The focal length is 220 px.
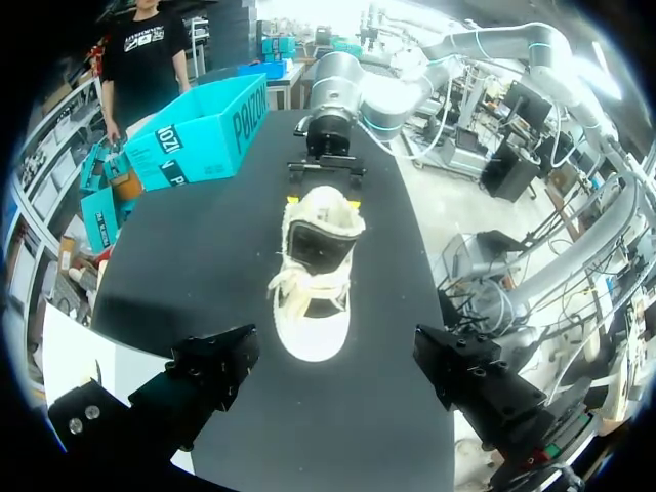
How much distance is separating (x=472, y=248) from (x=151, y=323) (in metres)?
1.229

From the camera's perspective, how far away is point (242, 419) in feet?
0.661

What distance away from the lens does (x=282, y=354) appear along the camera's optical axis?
0.277 meters

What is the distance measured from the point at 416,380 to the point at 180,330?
36.9cm

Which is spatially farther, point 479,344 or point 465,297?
point 465,297

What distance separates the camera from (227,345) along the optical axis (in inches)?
2.82

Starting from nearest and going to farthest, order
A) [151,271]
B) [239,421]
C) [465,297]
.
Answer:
[239,421] → [151,271] → [465,297]

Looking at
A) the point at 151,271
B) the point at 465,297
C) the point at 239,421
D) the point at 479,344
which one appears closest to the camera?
the point at 479,344

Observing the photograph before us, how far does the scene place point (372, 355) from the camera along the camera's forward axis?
29.2cm

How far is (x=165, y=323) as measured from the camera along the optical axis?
261 millimetres

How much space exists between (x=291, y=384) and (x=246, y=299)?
0.488ft

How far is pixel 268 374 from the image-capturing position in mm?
254

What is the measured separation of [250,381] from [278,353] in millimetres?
60

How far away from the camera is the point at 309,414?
22.3 cm

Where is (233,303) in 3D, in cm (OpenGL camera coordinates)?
(-14.8, -8.9, -31.2)

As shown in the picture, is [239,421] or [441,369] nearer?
[441,369]

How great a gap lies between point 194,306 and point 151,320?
0.089 meters

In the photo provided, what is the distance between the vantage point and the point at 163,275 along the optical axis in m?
0.315

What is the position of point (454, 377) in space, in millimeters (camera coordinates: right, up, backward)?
(48, -49, -61)

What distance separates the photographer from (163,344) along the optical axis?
0.237m

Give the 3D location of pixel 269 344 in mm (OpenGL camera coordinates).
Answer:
(-83, -140, -283)

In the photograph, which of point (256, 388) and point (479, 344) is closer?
point (479, 344)

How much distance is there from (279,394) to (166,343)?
0.613 ft
